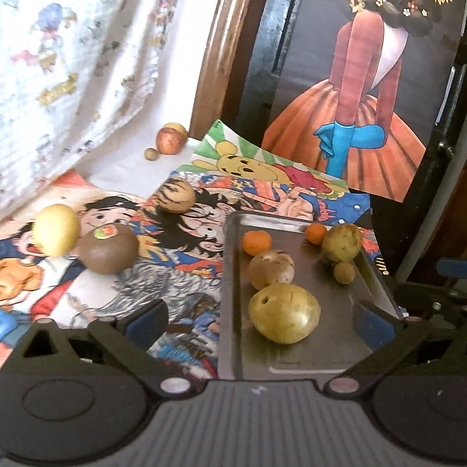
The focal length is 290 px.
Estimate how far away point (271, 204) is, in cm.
48.3
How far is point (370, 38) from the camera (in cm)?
72.8
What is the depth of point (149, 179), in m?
0.48
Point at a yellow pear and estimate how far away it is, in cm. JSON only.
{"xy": [285, 313], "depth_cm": 22.7}
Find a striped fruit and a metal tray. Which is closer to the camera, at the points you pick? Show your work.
Striped fruit: at (176, 195), depth ≈ 37.6 cm
Metal tray: at (232, 273), depth ≈ 30.0 cm
Comparison: 30.0 < 37.6
Closer to the camera: metal tray
